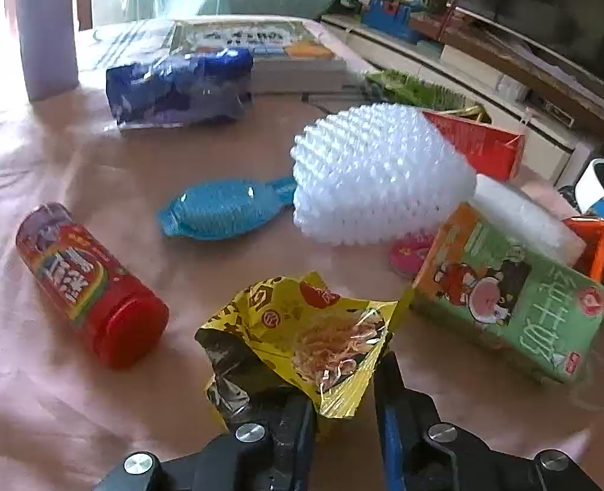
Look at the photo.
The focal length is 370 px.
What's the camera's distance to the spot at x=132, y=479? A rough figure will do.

6 cm.

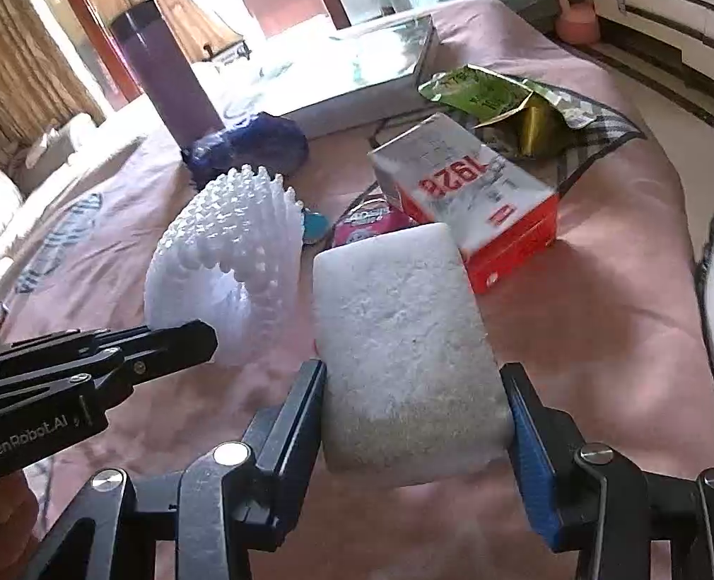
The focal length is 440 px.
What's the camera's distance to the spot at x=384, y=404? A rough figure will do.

11 cm.

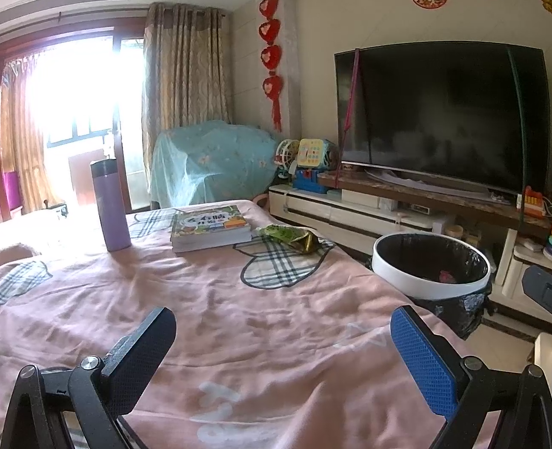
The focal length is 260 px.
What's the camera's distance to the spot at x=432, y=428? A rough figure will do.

13 cm.

